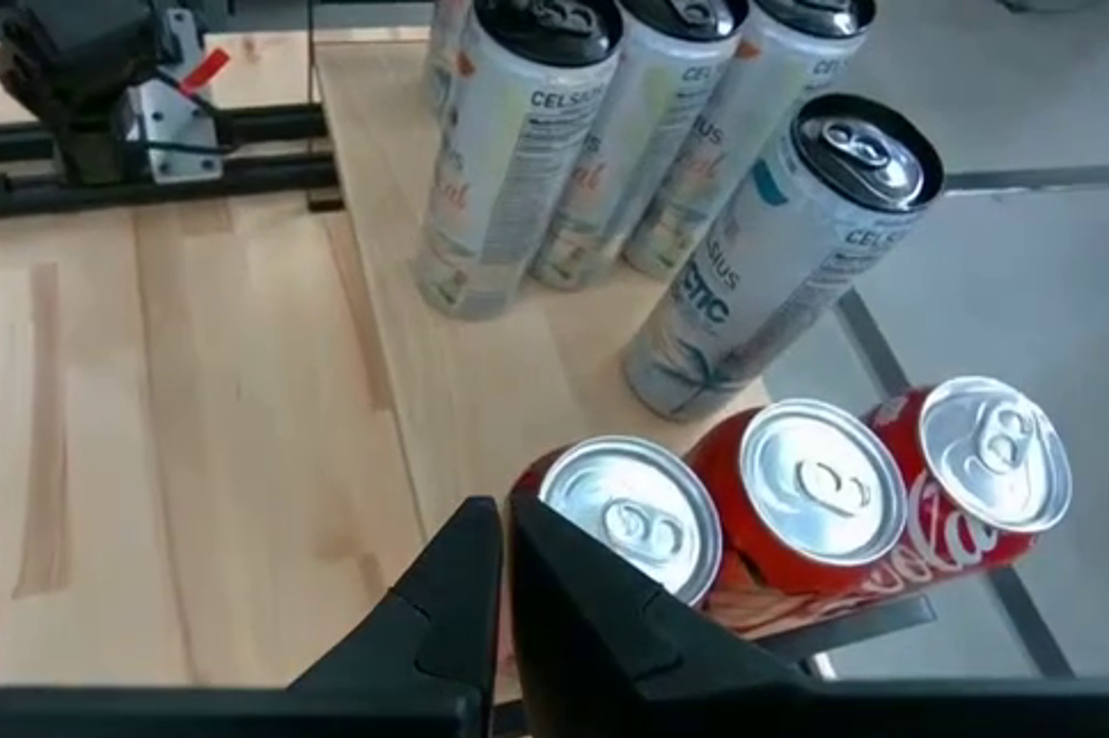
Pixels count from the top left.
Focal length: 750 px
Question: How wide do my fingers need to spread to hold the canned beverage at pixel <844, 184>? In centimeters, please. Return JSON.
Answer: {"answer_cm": 5.2}

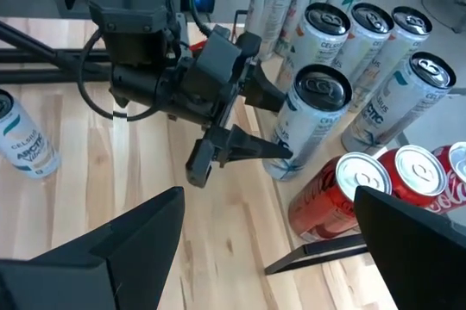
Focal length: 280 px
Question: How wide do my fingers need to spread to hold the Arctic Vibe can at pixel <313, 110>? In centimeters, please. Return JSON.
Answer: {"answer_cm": 5.3}

